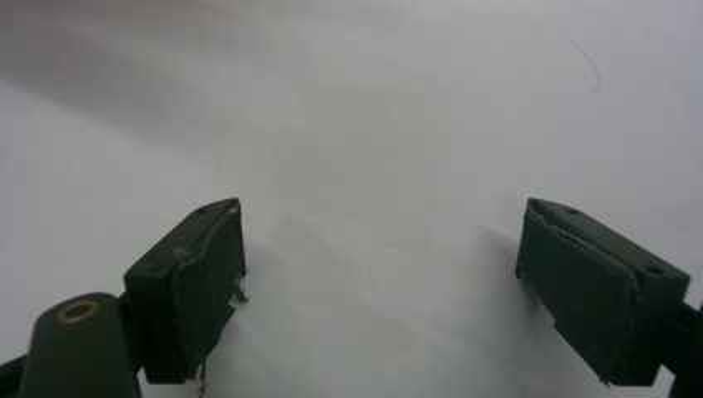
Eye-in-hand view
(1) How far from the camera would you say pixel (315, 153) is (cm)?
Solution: 13.3 cm
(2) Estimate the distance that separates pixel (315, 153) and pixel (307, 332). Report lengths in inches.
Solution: 2.5 in
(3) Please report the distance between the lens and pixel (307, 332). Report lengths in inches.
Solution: 4.1 in
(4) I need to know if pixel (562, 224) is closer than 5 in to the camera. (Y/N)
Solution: Y
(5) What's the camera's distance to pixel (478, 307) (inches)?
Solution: 4.3 in
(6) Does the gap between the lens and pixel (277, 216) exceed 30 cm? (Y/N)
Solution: N
